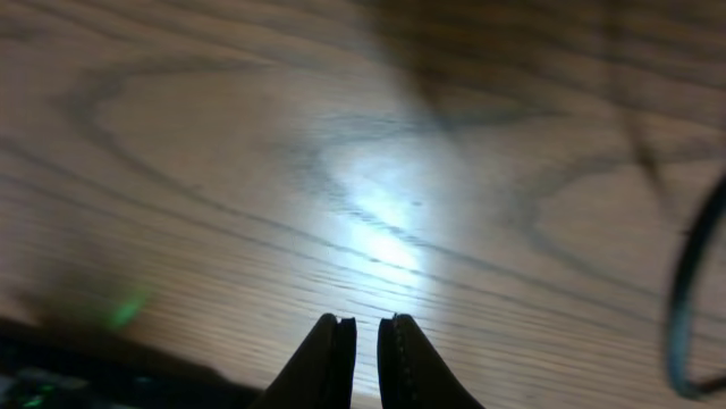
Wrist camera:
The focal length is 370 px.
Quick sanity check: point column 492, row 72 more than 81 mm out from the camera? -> yes
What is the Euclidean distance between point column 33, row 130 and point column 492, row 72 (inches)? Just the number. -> 8.6
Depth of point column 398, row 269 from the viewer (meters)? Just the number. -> 0.181
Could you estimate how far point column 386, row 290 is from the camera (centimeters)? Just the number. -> 18.7
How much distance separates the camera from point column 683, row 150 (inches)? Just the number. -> 5.4
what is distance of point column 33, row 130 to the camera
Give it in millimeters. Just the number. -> 182
